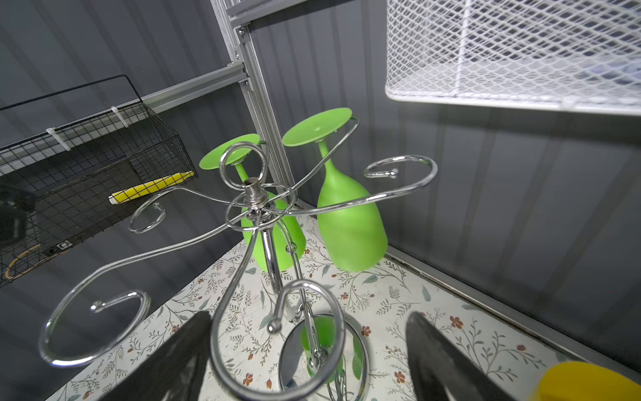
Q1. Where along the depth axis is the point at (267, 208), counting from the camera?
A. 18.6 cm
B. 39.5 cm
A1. A.

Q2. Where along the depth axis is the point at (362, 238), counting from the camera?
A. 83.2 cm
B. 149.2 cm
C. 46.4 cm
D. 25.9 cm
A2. D.

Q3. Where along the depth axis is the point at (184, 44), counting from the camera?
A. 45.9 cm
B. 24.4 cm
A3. A.

